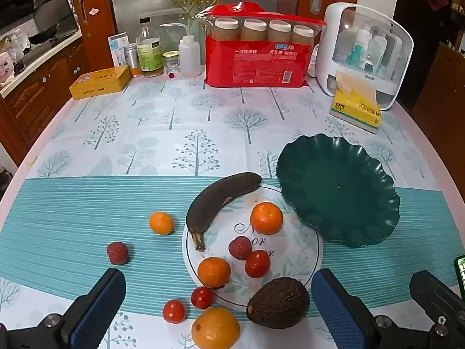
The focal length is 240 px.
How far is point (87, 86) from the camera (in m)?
0.57
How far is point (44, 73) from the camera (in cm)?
111.6
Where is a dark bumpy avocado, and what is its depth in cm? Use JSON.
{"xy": [280, 305], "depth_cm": 22.5}
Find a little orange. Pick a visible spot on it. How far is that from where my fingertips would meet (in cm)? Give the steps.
Where the fingertips would meet: pixel (215, 267), depth ~ 13.1 cm
Little orange: pixel (265, 218), depth ~ 31.3 cm
Ahead = object depth - fingertip depth = 31.3 - 13.1 = 18.2 cm
Right of the fingertips ~ 6.7 cm
Down from the fingertips ~ -1.8 cm
Distance = sqrt(ahead**2 + right**2 + down**2) = sqrt(18.2**2 + 6.7**2 + (-1.8)**2) = 19.5 cm
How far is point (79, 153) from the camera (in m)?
0.44
